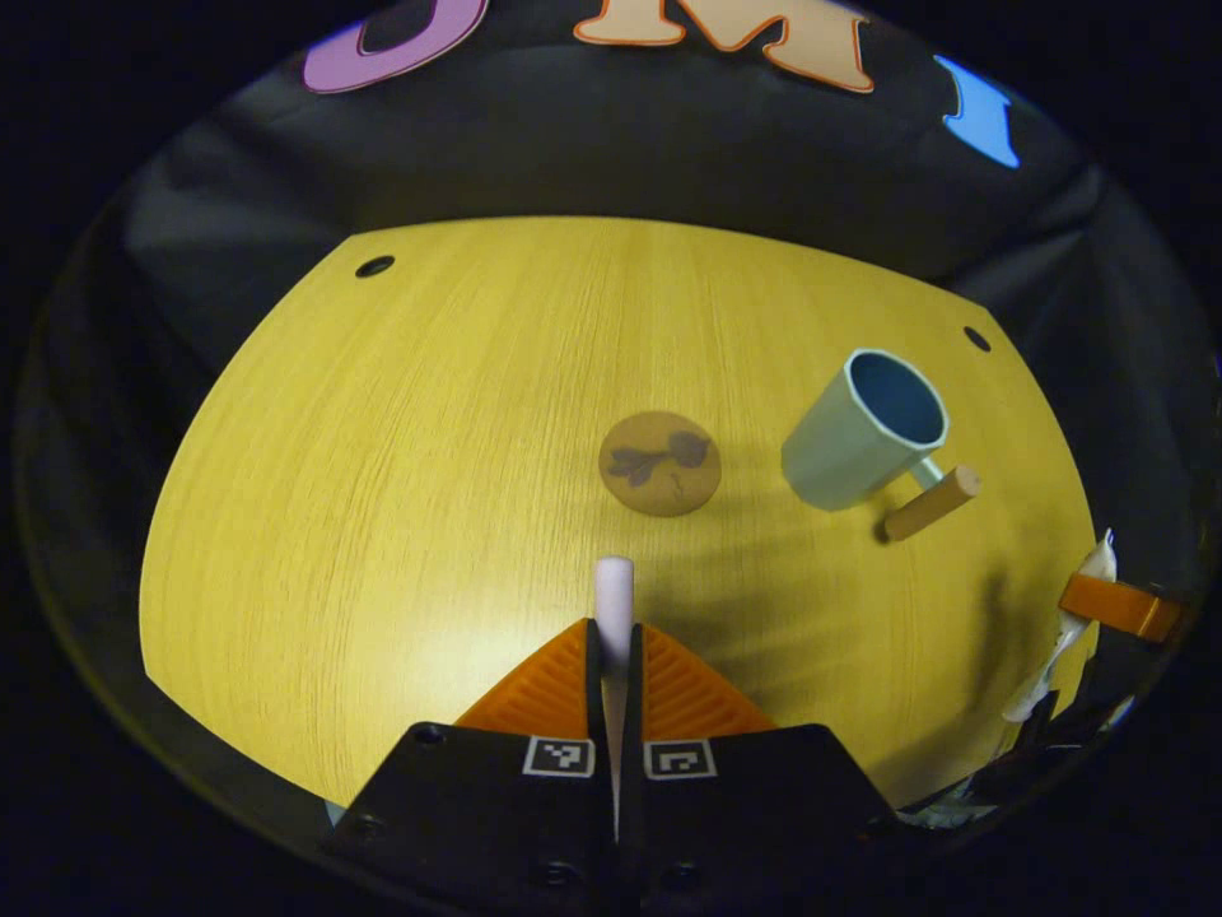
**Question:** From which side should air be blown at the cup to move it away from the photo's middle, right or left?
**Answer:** Left

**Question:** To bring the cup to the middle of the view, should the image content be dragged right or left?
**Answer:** Left

